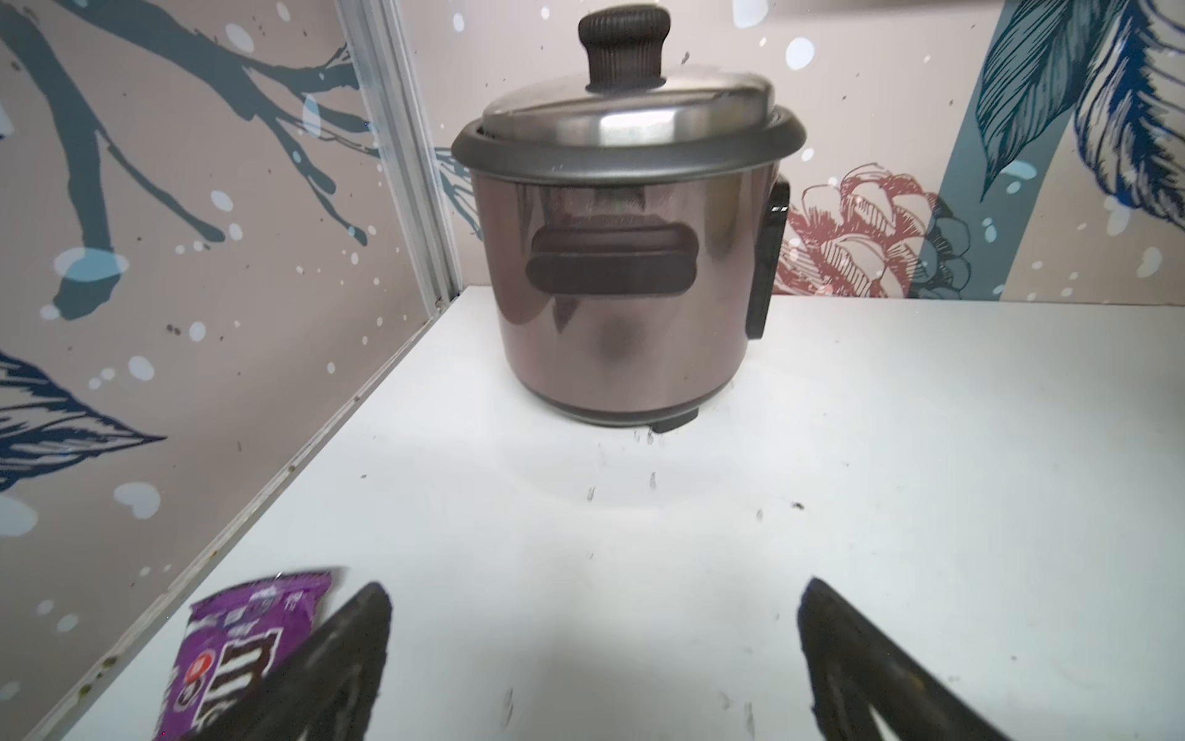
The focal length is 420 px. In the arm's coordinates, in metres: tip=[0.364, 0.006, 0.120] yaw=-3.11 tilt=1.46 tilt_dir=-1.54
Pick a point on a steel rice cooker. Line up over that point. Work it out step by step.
Steel rice cooker: at (628, 257)
Where the gripper would land: below the picture
Error right in the picture: about 0.019 m
Error up in the picture: about 0.123 m
Picture right, in the arm's axes = (cos(yaw), sin(yaw)) = (cos(-3.11), sin(-3.11)) = (-1.000, -0.032)
Picture up, in the arm's axes = (-sin(yaw), cos(yaw)) = (0.032, -1.000)
Move = error right * picture right + error up * picture up = 0.019 * (-1.000, -0.032) + 0.123 * (0.032, -1.000) = (-0.015, -0.124) m
New position = tip + move = (0.364, 0.006) + (-0.015, -0.124) = (0.349, -0.118) m
Distance to move = sqrt((-0.015)^2 + (-0.124)^2) = 0.125 m
Lined up before moving (within 0.02 m)? 0.125 >= 0.02, so no
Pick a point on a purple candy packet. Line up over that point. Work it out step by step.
Purple candy packet: at (250, 647)
Where the gripper would land: below the picture
Error right in the picture: about -0.152 m
Error up in the picture: about 0.037 m
Picture right, in the arm's axes = (cos(yaw), sin(yaw)) = (cos(-3.11), sin(-3.11)) = (-1.000, -0.032)
Picture up, in the arm's axes = (-sin(yaw), cos(yaw)) = (0.032, -1.000)
Move = error right * picture right + error up * picture up = -0.152 * (-1.000, -0.032) + 0.037 * (0.032, -1.000) = (0.153, -0.032) m
New position = tip + move = (0.364, 0.006) + (0.153, -0.032) = (0.517, -0.026) m
Distance to move = sqrt(0.153^2 + (-0.032)^2) = 0.156 m
Lined up before moving (within 0.02 m)? 0.156 >= 0.02, so no
